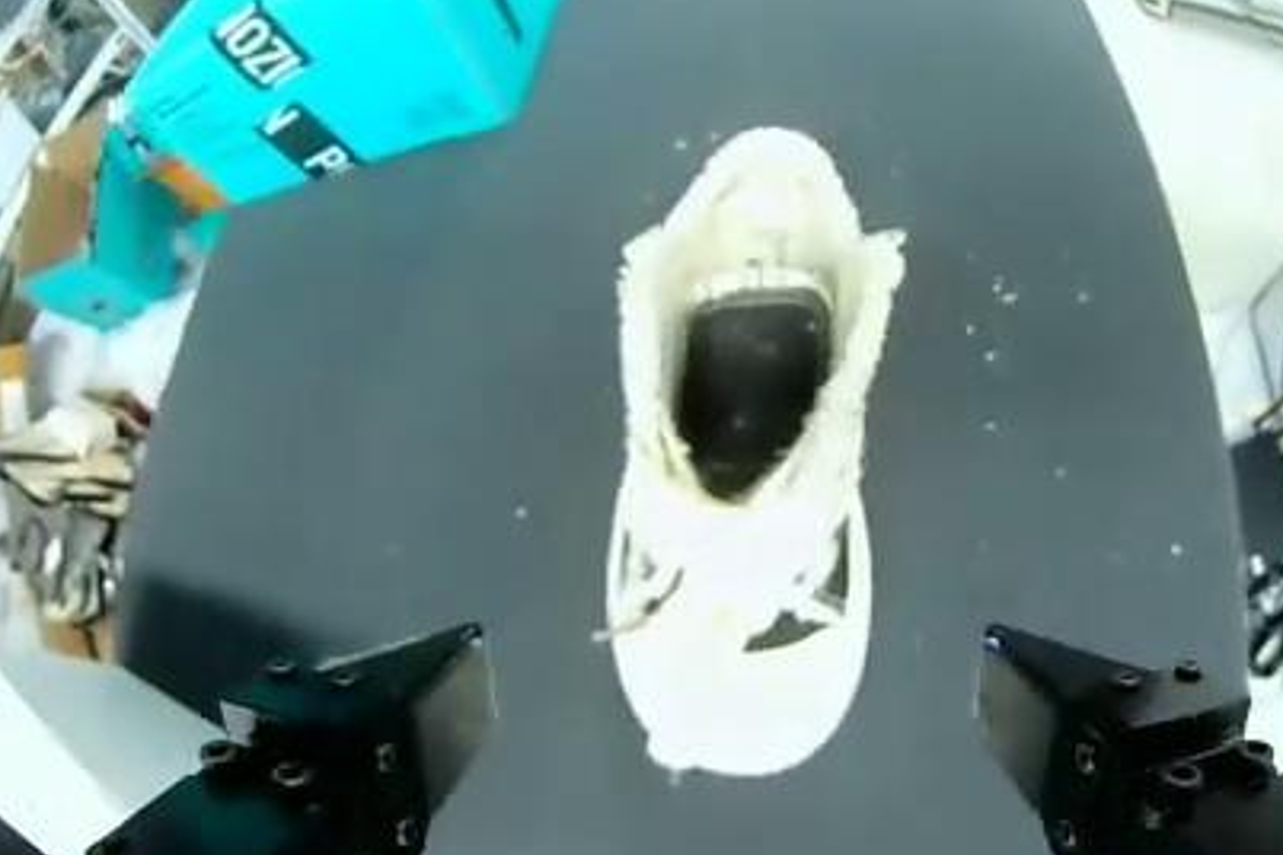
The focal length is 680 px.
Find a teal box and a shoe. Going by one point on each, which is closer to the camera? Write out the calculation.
Teal box: pixel (368, 27), depth: about 30.4 cm
Shoe: pixel (757, 298), depth: about 22.1 cm
Comparison: 22.1 < 30.4
Closer: shoe
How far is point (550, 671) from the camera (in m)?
0.267
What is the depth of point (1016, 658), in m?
0.089
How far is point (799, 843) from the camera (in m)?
0.225
